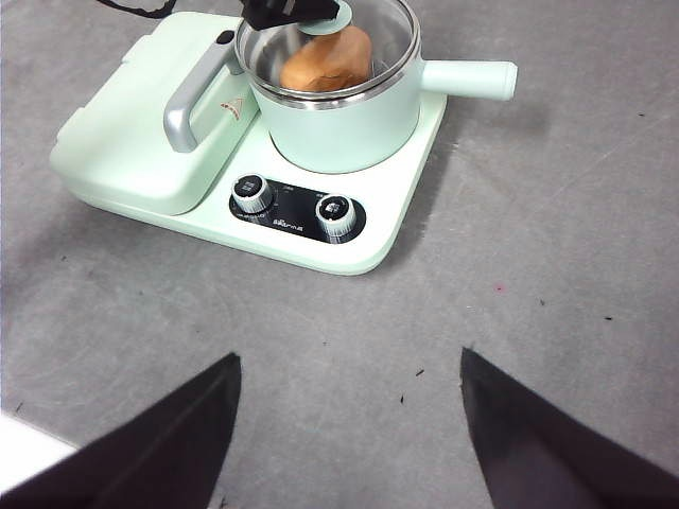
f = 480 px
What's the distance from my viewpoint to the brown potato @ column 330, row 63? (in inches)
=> Estimated at 16.3 in.
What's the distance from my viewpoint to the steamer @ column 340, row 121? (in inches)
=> Estimated at 15.5 in.
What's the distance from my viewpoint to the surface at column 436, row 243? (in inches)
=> Estimated at 18.2 in.
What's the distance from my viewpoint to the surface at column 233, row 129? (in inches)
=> Estimated at 18.6 in.
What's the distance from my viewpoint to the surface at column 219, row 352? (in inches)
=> Estimated at 17.2 in.
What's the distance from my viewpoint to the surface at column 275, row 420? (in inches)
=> Estimated at 15.7 in.
